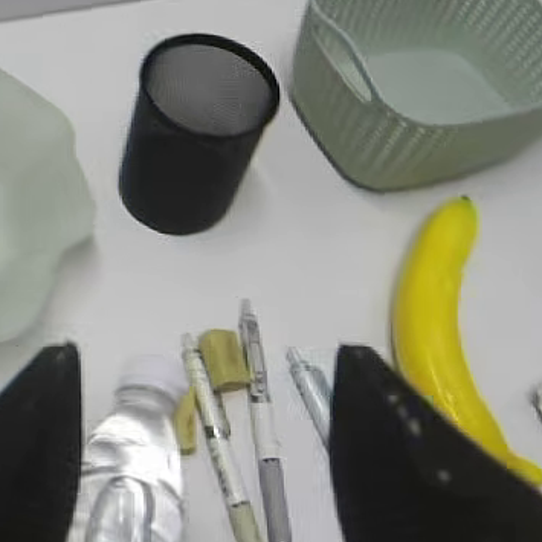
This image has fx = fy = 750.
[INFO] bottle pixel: (130,484)
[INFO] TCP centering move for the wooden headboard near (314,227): Wooden headboard not found
